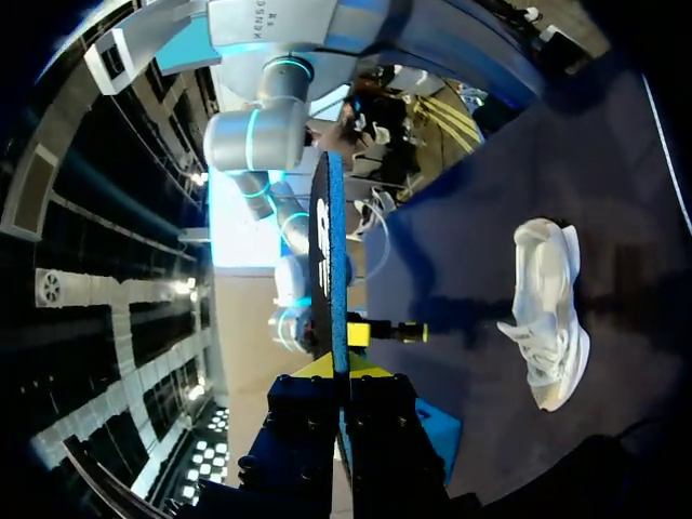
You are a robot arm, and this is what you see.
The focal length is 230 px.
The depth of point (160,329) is 401.4 centimetres.
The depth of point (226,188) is 158.1 centimetres.
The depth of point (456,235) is 50.4 centimetres.
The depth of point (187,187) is 500.3 centimetres.
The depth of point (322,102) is 198.3 centimetres.
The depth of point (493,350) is 36.6 centimetres.
